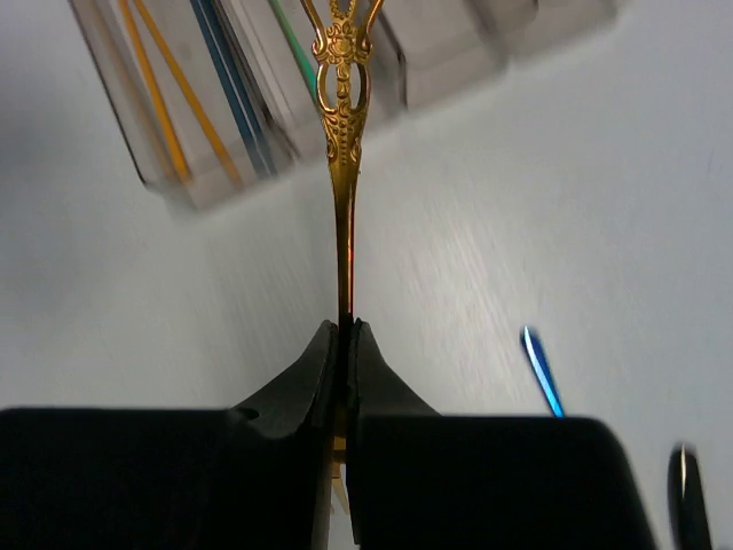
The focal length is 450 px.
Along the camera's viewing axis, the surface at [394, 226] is 11.5 inches out.
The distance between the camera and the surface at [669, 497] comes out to 10.4 inches.
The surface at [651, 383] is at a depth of 10.7 inches.
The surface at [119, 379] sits 11.7 inches from the camera.
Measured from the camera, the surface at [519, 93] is 11.5 inches away.
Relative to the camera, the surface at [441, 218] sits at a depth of 11.4 inches.
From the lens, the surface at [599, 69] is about 11.4 inches away.
